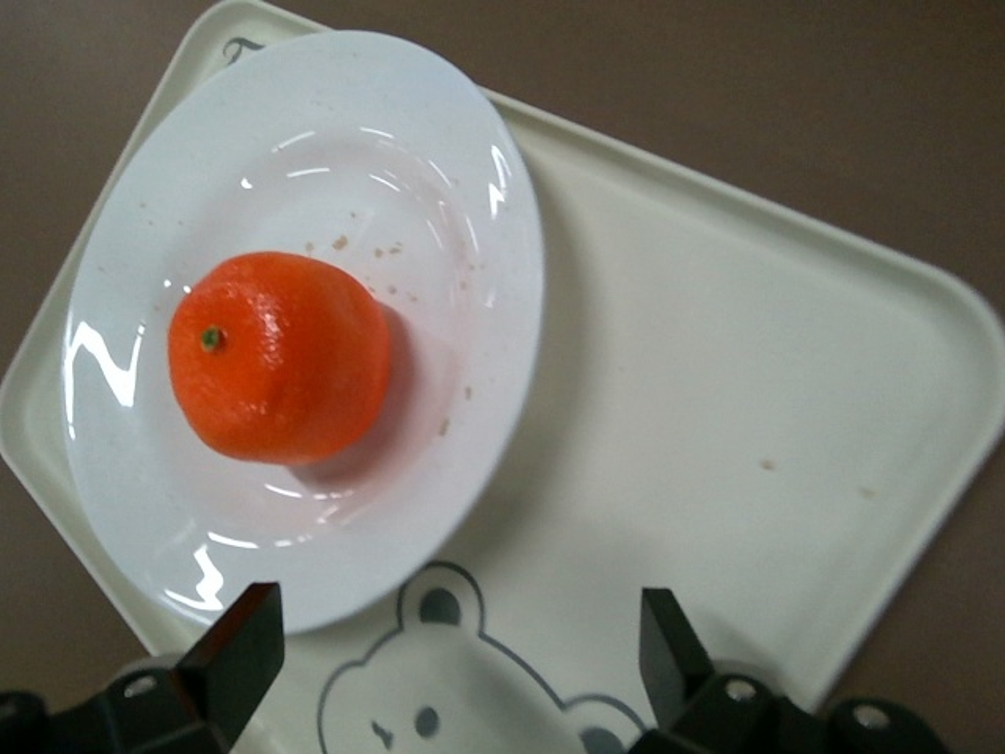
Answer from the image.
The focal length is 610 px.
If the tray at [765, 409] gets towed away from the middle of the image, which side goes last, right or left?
Left
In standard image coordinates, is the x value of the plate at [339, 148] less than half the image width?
Yes
